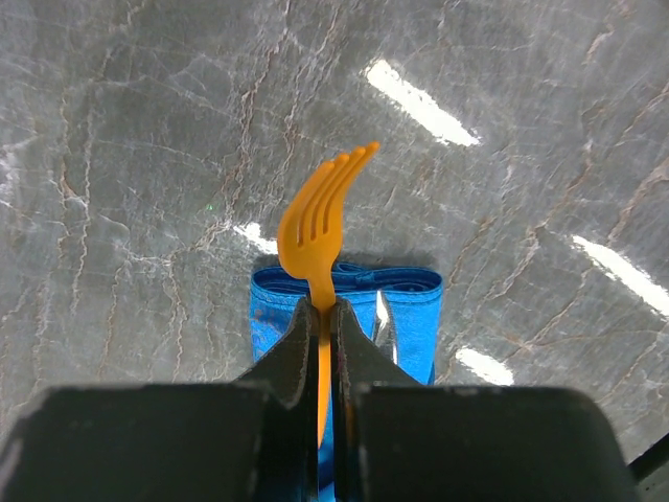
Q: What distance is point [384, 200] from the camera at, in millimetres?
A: 191 millimetres
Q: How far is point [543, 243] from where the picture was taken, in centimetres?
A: 20.7 centimetres
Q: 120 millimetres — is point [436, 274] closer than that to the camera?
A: nope
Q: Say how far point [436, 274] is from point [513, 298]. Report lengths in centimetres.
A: 5.2 centimetres
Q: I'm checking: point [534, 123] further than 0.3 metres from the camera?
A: nope
